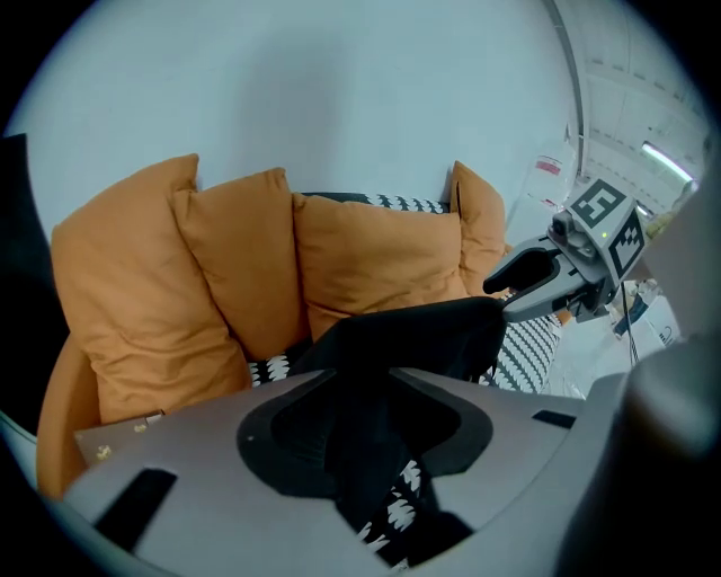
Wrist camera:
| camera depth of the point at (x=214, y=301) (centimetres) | 23 |
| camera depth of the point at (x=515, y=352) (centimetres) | 39 |
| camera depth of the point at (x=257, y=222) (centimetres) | 23 |
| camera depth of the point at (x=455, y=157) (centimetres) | 49 |
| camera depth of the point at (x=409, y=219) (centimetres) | 37 |
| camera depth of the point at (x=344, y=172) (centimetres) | 38 |
